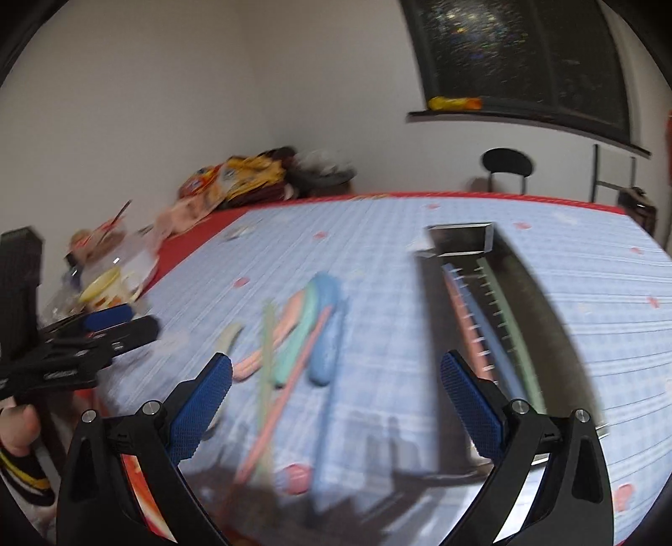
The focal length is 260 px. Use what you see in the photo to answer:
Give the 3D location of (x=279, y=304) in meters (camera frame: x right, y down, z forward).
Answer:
(-0.067, 0.030, 0.307)

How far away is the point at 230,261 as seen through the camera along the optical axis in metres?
0.441

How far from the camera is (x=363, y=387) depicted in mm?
192

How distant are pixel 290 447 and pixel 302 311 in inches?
5.41

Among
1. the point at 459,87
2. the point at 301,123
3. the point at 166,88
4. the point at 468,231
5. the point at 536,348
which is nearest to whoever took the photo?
the point at 536,348

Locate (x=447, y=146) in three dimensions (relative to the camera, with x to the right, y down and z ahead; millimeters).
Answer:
(541, -636, 1032)

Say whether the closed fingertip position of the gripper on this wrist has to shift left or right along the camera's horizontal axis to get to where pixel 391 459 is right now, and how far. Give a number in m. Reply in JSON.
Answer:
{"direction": "right", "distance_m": 0.037}

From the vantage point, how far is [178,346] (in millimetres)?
273

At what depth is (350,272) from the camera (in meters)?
0.334

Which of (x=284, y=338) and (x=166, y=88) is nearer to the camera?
(x=284, y=338)

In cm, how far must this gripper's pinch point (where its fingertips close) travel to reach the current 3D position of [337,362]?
9.7

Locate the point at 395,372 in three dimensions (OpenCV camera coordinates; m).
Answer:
(0.050, 0.076, 0.198)

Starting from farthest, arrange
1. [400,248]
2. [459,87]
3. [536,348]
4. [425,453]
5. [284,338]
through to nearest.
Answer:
[459,87] → [400,248] → [284,338] → [536,348] → [425,453]

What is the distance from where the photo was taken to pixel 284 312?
0.274 metres

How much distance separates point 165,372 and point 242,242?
328 millimetres

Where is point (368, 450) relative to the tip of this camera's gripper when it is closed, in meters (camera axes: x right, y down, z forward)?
(0.022, 0.080, 0.018)

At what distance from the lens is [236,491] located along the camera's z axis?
0.420 ft

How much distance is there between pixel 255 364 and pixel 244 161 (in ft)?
3.434

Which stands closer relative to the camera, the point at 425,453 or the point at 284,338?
the point at 425,453

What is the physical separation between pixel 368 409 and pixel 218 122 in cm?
122.1

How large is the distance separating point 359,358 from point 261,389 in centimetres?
9.1

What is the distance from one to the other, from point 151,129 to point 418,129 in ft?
3.743

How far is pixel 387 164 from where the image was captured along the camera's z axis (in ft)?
3.905

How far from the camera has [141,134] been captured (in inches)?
23.46

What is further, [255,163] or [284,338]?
[255,163]

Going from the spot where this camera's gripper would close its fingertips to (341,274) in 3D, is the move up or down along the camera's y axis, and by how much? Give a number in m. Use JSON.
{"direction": "up", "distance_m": 0.043}

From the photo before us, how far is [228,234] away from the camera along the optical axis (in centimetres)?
57.6
